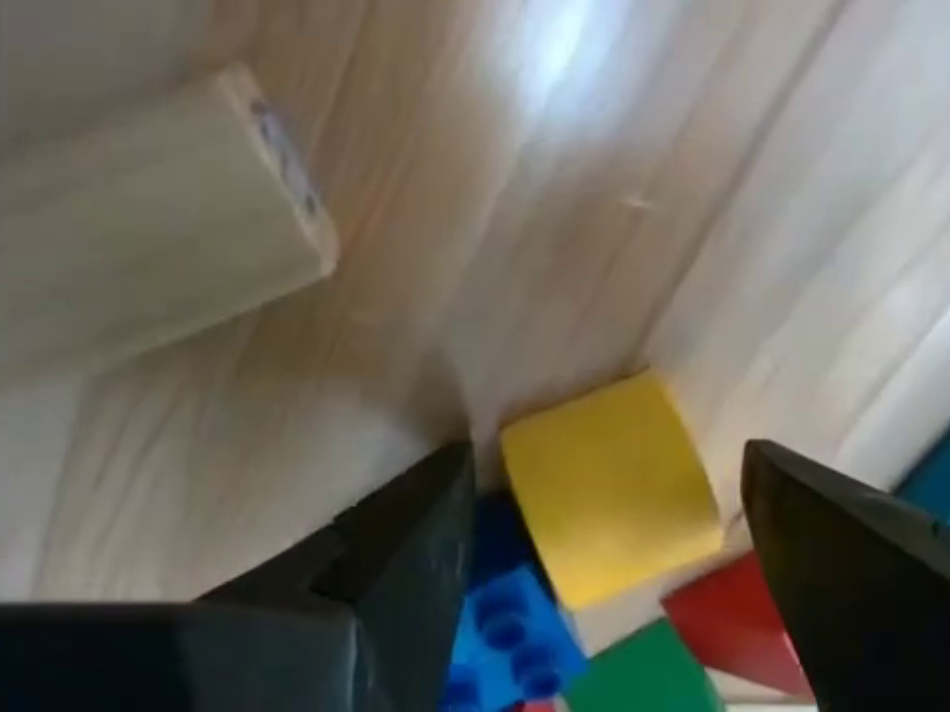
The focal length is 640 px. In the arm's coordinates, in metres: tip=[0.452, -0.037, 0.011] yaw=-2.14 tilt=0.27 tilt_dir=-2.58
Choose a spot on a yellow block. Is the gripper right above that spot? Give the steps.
Yellow block: pixel (606, 487)
Going straight down, the gripper lands at: (616, 467)
Error right in the picture ≈ -0.005 m
Error up in the picture ≈ 0.002 m
Picture right, in the arm's axes = (cos(yaw), sin(yaw)) = (cos(-2.14), sin(-2.14)) = (-0.539, -0.842)
Picture up, in the arm's axes = (-sin(yaw), cos(yaw)) = (0.842, -0.539)
Move = error right · picture right + error up · picture up = -0.005 · (-0.539, -0.842) + 0.002 · (0.842, -0.539) = (0.004, 0.003) m
Goal = tip + move = (0.452, -0.037) + (0.004, 0.003) = (0.456, -0.034) m
Length of the move = √(0.004² + 0.003²) = 0.005 m
Lined up (within 0.02 m)? 0.005 < 0.02, so yes
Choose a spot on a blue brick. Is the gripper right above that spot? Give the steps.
Blue brick: pixel (511, 618)
Going straight down, the gripper lands at: (616, 467)
Error right in the picture ≈ -0.020 m
Error up in the picture ≈ -0.022 m
Picture right, in the arm's axes = (cos(yaw), sin(yaw)) = (cos(-2.14), sin(-2.14)) = (-0.539, -0.842)
Picture up, in the arm's axes = (-sin(yaw), cos(yaw)) = (0.842, -0.539)
Move = error right · picture right + error up · picture up = -0.020 · (-0.539, -0.842) + (-0.022) · (0.842, -0.539) = (-0.008, 0.029) m
Goal = tip + move = (0.452, -0.037) + (-0.008, 0.029) = (0.444, -0.008) m
Length of the move = √((-0.008)² + 0.029²) = 0.030 m
Lined up (within 0.02 m)? 0.030 ≥ 0.02, so no
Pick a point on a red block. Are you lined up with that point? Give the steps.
Red block: pixel (739, 618)
Going straight down, the gripper lands at: (616, 467)
Error right in the picture ≈ 0.030 m
Error up in the picture ≈ -0.045 m
Picture right, in the arm's axes = (cos(yaw), sin(yaw)) = (cos(-2.14), sin(-2.14)) = (-0.539, -0.842)
Picture up, in the arm's axes = (-sin(yaw), cos(yaw)) = (0.842, -0.539)
Move = error right · picture right + error up · picture up = 0.030 · (-0.539, -0.842) + (-0.045) · (0.842, -0.539) = (-0.054, -0.001) m
Goal = tip + move = (0.452, -0.037) + (-0.054, -0.001) = (0.398, -0.038) m
Length of the move = √((-0.054)² + (-0.001)²) = 0.054 m
Lined up (within 0.02 m)? 0.054 ≥ 0.02, so no
